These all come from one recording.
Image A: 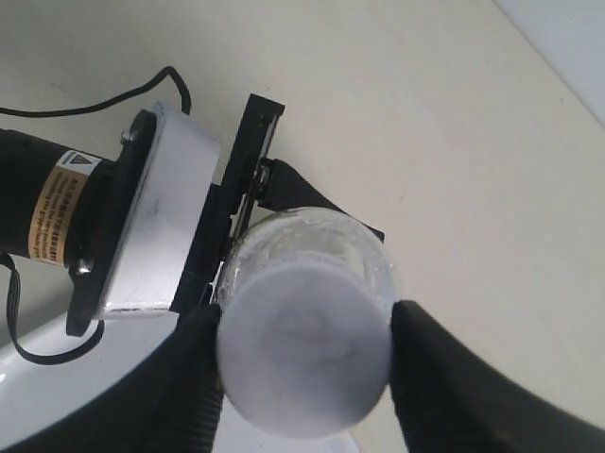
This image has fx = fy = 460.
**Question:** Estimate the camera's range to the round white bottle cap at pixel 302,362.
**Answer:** 10.4 centimetres

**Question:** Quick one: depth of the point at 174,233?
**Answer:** 15.9 centimetres

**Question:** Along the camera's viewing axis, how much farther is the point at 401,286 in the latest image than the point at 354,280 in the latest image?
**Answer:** 23.6 centimetres

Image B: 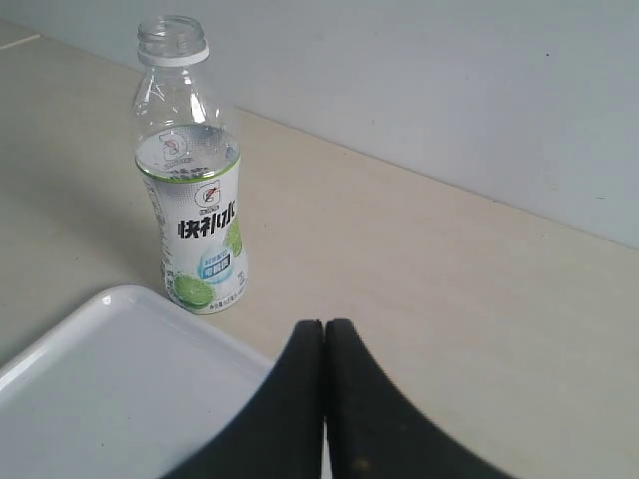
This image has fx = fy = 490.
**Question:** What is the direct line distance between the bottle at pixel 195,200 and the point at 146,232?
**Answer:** 18.5 centimetres

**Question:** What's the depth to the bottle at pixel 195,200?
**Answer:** 30.5 centimetres

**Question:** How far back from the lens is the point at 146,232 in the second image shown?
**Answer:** 46.7 centimetres

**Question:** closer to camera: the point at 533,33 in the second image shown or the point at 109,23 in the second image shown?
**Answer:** The point at 533,33 in the second image shown

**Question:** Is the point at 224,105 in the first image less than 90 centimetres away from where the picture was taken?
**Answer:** Yes

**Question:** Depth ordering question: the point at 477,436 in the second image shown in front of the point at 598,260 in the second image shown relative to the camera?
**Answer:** Yes

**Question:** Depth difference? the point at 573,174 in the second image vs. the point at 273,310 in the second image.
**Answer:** 6.9 centimetres

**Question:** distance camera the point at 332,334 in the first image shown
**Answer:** 10.3 centimetres

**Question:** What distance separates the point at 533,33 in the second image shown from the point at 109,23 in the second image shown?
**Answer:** 56.8 centimetres

